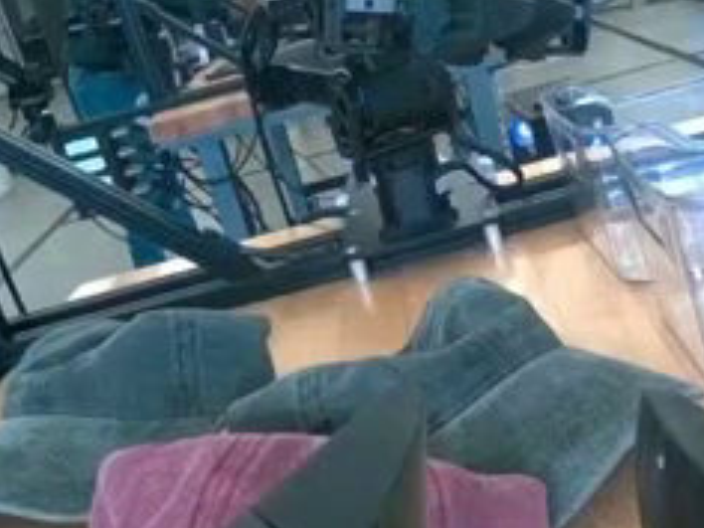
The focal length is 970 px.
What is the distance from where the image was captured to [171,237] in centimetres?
81.3

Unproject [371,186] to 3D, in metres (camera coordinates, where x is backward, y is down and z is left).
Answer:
(-0.807, -0.064, -0.018)

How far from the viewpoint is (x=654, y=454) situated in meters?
0.095

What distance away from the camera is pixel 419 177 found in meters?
0.753

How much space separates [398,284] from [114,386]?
22.6 centimetres

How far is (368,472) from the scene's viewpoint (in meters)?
0.081

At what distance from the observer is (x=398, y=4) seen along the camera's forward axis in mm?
580

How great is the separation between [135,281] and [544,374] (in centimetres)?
51.6

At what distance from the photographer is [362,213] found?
2.600 feet

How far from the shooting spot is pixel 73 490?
1.807ft

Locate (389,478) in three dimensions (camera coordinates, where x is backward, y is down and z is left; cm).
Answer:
(-8.0, 1.8, -0.3)

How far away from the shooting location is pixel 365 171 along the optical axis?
75.1 centimetres

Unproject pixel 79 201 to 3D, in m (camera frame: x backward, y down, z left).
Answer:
(-0.803, -0.050, 0.216)

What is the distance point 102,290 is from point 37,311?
57 mm

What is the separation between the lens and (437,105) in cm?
72.3
